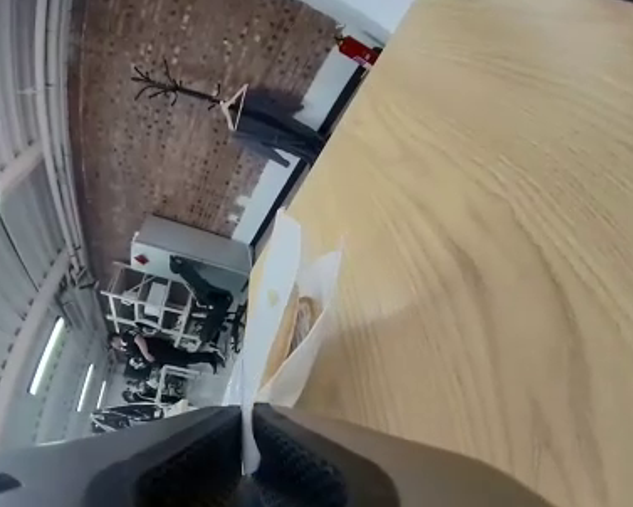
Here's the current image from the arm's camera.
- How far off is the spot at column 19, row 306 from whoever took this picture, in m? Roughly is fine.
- 1.7 m
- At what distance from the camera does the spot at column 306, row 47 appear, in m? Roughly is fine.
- 1.8 m
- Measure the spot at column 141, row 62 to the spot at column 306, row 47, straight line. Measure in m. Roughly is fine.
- 1.4 m
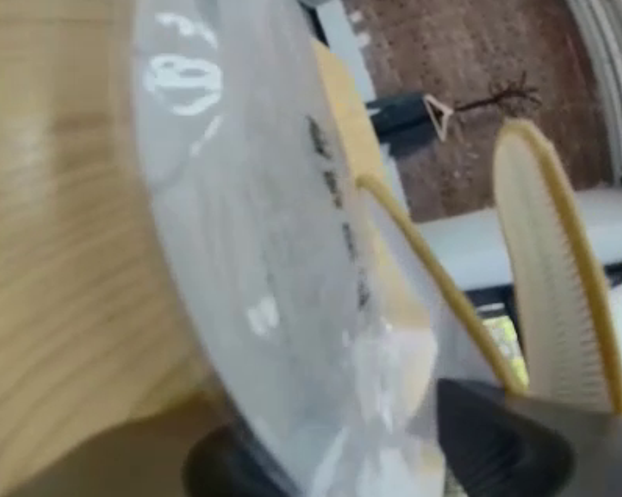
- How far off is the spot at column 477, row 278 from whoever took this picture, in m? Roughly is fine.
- 1.1 m
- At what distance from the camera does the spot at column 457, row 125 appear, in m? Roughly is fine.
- 1.7 m
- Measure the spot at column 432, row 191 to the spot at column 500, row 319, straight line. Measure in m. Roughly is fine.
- 1.4 m
